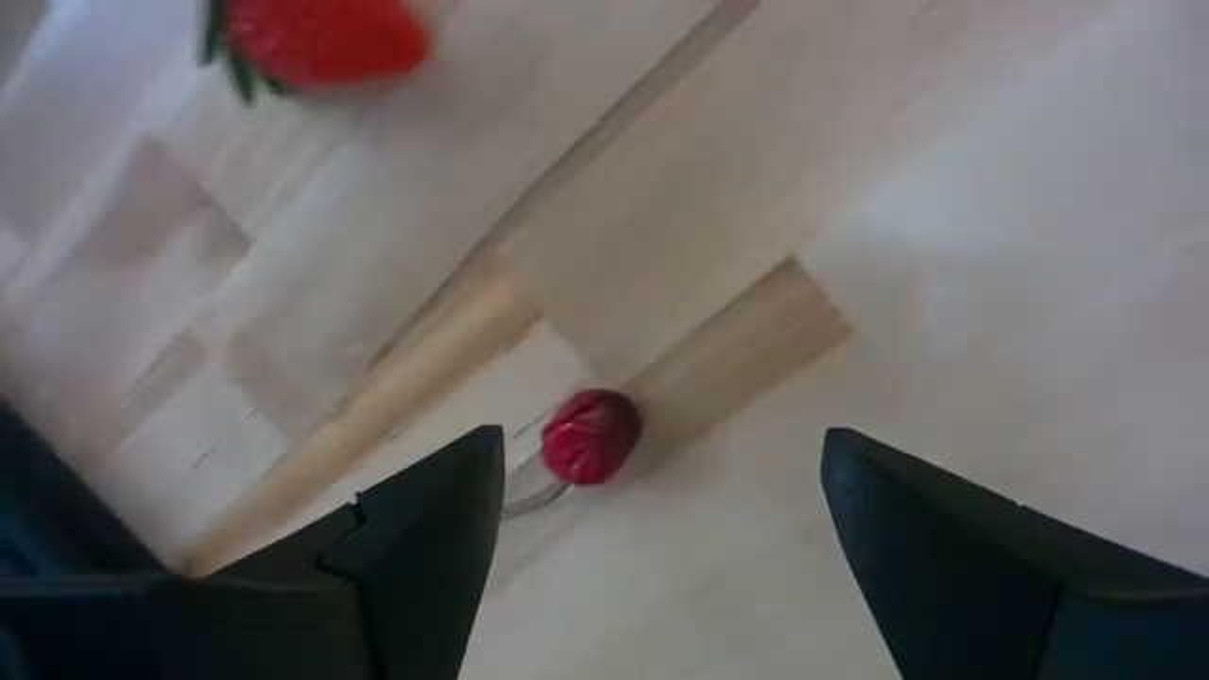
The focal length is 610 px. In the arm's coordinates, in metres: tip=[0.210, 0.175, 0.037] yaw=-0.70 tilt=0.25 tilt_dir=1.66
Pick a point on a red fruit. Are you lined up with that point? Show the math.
Red fruit: at (312, 40)
Where the gripper would land: (681, 399)
Error right in the picture ~ -0.073 m
Error up in the picture ~ 0.077 m
Picture right, in the arm's axes = (cos(yaw), sin(yaw)) = (cos(-0.70), sin(-0.70)) = (0.765, -0.644)
Picture up, in the arm's axes = (-sin(yaw), cos(yaw)) = (0.644, 0.765)
Move = error right * picture right + error up * picture up = -0.073 * (0.765, -0.644) + 0.077 * (0.644, 0.765) = (-0.006, 0.106) m
Goal = tip + move = (0.210, 0.175) + (-0.006, 0.106) = (0.204, 0.281) m
Length of the move = sqrt((-0.006)**2 + 0.106**2) = 0.106 m
Lined up (within 0.02 m)? 0.106 >= 0.02, so no
